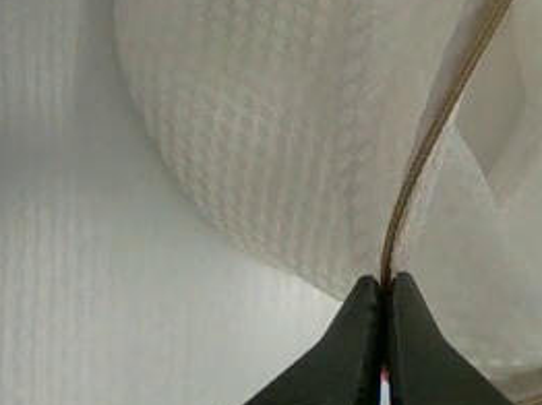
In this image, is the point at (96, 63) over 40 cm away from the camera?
no

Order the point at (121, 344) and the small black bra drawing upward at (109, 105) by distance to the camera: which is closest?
I can't spot any small black bra drawing upward.

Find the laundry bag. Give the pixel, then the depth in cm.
(315, 1), 17 cm

